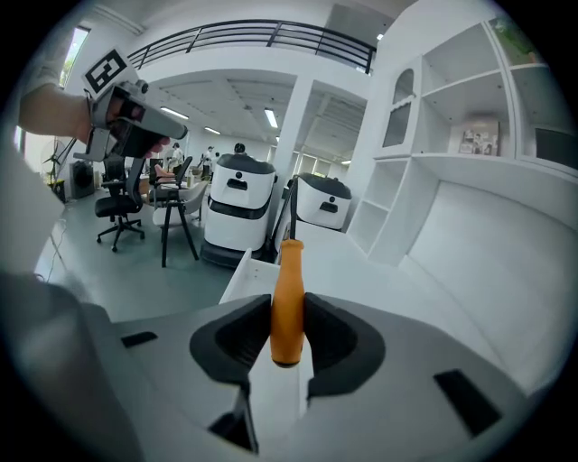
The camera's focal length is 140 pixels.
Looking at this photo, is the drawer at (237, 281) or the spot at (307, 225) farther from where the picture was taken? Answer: Probably the spot at (307, 225).
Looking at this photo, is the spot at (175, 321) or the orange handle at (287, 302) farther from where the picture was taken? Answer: Probably the orange handle at (287, 302).
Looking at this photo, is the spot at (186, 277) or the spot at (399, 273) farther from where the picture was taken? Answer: Probably the spot at (186, 277).
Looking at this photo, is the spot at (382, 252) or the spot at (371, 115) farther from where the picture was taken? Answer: Probably the spot at (371, 115).
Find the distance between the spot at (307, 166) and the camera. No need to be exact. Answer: Its depth is about 4204 mm.
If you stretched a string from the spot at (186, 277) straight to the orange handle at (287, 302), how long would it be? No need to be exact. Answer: About 1334 mm.
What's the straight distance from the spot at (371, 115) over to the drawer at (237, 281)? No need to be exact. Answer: Looks like 1977 mm.
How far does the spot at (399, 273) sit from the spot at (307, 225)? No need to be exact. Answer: Just about 560 mm.
